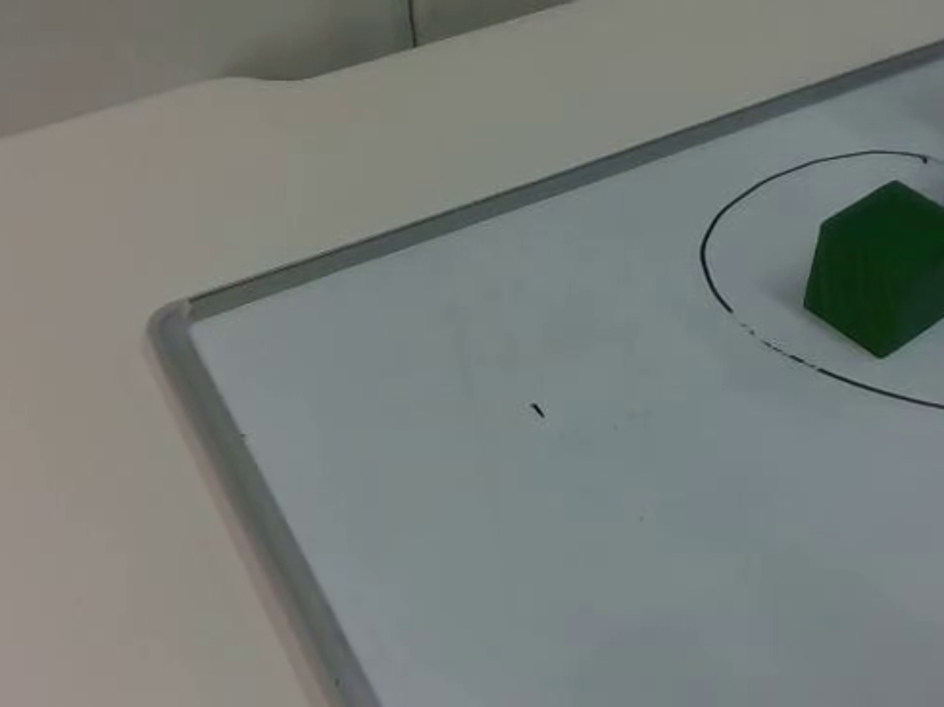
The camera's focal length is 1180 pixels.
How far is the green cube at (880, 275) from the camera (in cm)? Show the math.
Real size ≈ 6.9 cm
Edges: (842, 332), (931, 200)
Apparent size = sqrt((931 - 842)^2 + (332 - 200)^2) = 159 px
Depth = focal length * real size / apparent size = 1180 * 6.9 / 159 = 51.2 cm
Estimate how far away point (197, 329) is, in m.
0.57
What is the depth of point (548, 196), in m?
0.63
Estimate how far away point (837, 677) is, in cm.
43.5
